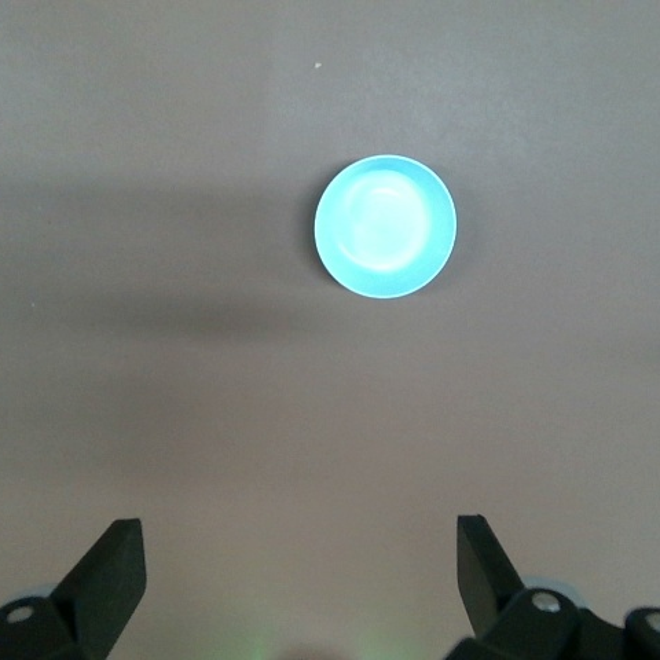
**What's the blue bowl @ <385, 212>'s width? No need to be exact.**
approx. 119 mm

**From the camera, how far is the blue bowl @ <385, 212>? No need to be exact.**
approx. 472 mm

